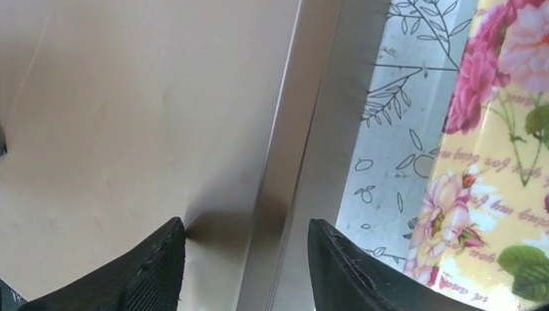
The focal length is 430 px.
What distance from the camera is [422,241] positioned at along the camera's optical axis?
6.51 inches

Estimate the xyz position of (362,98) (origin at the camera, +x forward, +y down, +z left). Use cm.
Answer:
(17.8, -2.3, -3.5)

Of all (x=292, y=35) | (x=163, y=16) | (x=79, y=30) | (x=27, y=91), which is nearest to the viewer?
(x=292, y=35)

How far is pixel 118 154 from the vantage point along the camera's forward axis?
164 millimetres

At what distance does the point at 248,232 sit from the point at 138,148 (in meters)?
0.06

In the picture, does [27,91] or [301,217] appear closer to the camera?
[301,217]

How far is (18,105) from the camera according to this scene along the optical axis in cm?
20.0

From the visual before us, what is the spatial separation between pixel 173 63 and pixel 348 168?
3.44 inches

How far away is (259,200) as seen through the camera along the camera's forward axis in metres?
0.13

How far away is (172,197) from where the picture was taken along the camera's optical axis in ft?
0.49

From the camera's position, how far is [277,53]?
0.13 m

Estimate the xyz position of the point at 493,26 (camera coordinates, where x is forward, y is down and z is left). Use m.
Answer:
(0.150, -0.043, -0.073)

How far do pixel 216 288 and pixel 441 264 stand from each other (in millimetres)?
92

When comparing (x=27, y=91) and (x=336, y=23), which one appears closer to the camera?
(x=336, y=23)

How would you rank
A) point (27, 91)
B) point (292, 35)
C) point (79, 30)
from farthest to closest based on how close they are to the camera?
point (27, 91)
point (79, 30)
point (292, 35)

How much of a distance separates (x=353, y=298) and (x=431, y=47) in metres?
0.12

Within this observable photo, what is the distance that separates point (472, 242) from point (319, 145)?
2.94 inches

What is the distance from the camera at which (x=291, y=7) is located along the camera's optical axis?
0.403 ft

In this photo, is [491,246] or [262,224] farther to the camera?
[491,246]

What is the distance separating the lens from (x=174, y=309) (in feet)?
0.39

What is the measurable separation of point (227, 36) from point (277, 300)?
0.09 m

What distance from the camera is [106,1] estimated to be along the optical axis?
0.16 m

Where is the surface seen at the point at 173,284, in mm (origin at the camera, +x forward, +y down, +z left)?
(118, 36, 28)
